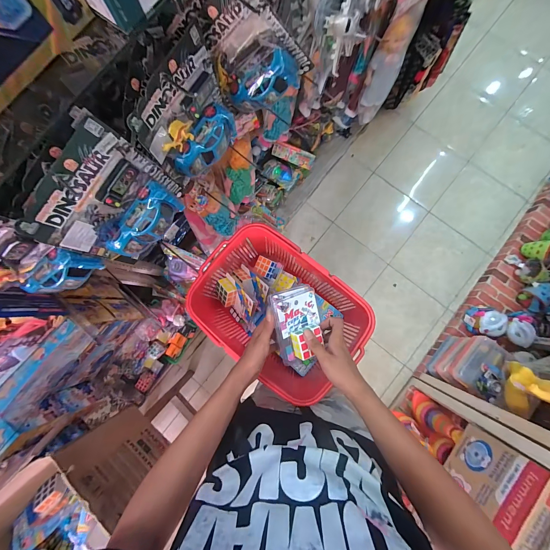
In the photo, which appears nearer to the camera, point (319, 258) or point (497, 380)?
point (497, 380)

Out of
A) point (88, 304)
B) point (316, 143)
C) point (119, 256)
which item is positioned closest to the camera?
point (119, 256)

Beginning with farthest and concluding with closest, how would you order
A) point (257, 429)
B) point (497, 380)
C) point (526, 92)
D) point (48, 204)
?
point (526, 92) → point (497, 380) → point (257, 429) → point (48, 204)

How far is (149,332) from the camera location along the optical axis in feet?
3.70

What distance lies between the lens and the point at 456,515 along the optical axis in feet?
1.12

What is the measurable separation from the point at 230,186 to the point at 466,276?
1332 millimetres

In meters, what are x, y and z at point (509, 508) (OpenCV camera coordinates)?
(0.587, 0.584, 0.648)

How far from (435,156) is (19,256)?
179.9 centimetres

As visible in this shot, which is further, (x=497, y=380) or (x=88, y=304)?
(x=497, y=380)

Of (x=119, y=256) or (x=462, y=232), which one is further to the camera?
(x=462, y=232)

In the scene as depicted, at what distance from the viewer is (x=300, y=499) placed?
29.4 cm

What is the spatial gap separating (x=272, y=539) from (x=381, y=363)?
50.29 inches

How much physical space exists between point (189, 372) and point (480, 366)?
53.12 inches

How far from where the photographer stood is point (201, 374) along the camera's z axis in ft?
4.64

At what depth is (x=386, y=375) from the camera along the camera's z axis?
4.464ft

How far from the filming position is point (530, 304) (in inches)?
49.73

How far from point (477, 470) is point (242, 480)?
2.776 ft

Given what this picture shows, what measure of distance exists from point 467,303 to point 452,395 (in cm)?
52.3

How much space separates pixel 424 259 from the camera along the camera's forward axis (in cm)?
146.7

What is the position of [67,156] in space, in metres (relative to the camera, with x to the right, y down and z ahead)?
(-0.289, -0.166, 0.361)

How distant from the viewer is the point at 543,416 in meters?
0.95

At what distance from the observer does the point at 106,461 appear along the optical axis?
586mm

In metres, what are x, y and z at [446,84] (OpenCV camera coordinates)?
(1.014, -1.125, 1.525)
